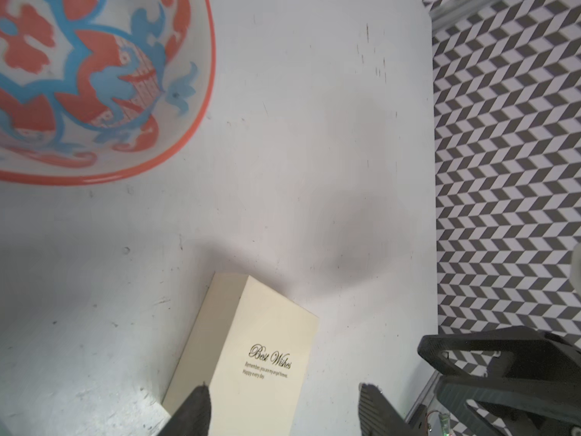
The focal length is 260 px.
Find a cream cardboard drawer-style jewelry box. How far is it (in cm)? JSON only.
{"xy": [248, 346], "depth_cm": 15.1}
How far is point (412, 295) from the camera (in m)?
0.47
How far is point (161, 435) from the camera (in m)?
0.07
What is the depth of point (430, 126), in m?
0.56
